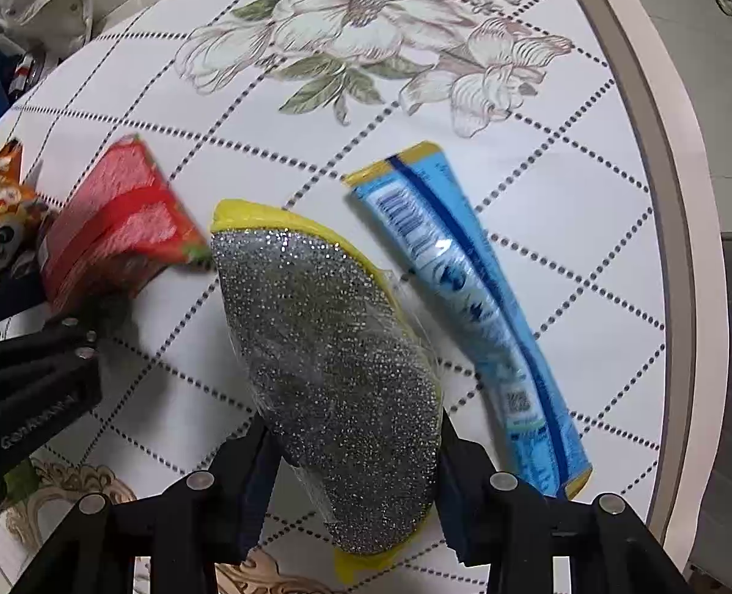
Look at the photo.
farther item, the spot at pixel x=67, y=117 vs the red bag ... The spot at pixel x=67, y=117.
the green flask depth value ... Not in view.
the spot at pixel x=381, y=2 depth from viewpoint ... 0.142 m.
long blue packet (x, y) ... x=468, y=314
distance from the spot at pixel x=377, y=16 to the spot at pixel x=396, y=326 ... 0.151 m.
